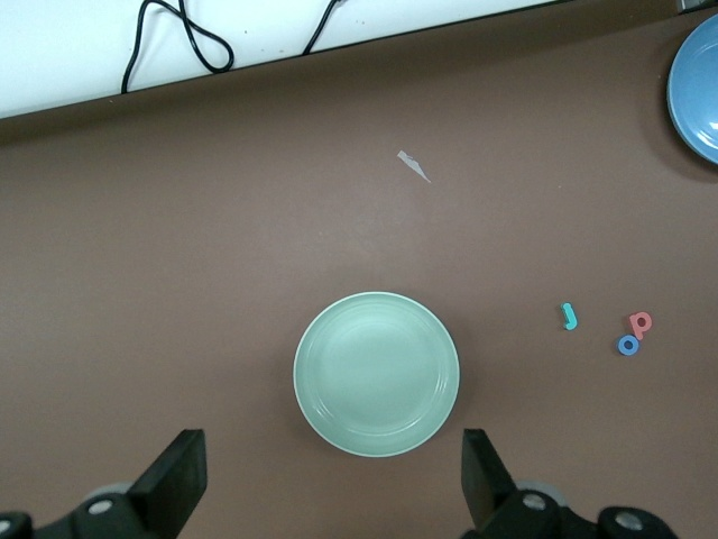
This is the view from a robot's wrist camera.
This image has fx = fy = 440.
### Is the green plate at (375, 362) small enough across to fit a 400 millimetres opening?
Yes

